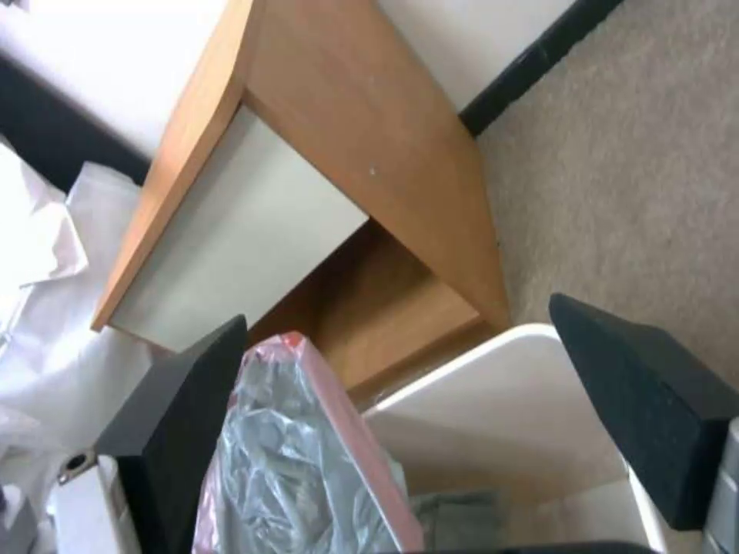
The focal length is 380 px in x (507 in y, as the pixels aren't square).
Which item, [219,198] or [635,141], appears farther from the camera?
[635,141]

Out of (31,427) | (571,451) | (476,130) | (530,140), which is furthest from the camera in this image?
(476,130)

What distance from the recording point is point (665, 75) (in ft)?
1.689

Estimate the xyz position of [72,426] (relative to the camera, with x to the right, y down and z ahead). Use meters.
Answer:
(-0.398, 0.150, 0.494)

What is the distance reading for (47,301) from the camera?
1.775 feet

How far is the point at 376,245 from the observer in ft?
2.363

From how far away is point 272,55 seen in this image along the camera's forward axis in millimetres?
335

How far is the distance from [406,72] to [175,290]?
15.99 inches

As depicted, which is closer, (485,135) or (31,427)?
(31,427)

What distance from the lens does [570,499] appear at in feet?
1.358

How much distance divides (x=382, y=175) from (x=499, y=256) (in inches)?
11.64

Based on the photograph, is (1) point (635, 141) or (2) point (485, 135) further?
(2) point (485, 135)

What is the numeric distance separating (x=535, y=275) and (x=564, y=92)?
0.249m

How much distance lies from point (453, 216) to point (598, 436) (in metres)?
0.282

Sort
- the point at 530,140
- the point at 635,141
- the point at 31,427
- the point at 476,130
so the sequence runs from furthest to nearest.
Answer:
the point at 476,130 > the point at 530,140 > the point at 635,141 > the point at 31,427

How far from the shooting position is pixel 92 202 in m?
0.641

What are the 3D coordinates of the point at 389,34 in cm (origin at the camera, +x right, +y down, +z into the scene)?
(3.0, -28.4, 58.0)

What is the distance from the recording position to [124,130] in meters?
0.714

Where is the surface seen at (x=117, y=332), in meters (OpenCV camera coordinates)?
(-0.389, 0.064, 0.570)

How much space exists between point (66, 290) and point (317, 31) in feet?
1.570

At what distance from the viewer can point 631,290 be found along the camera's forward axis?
18.48 inches

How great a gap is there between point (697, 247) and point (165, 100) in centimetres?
82.3

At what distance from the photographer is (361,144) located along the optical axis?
401mm
